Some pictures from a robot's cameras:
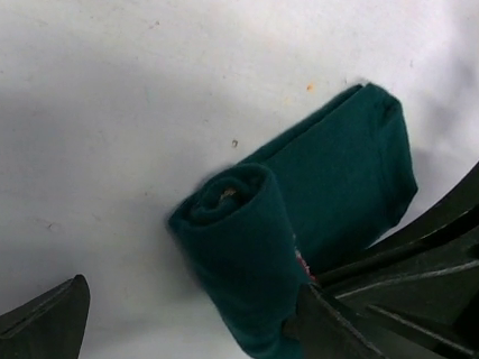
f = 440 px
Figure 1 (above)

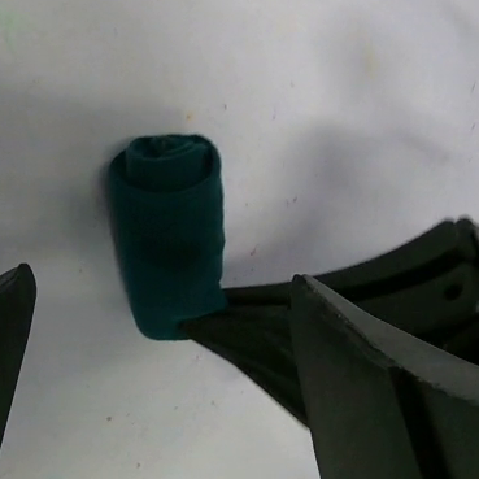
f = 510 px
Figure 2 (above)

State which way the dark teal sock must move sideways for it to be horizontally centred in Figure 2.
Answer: right
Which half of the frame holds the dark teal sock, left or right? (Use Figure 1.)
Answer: right
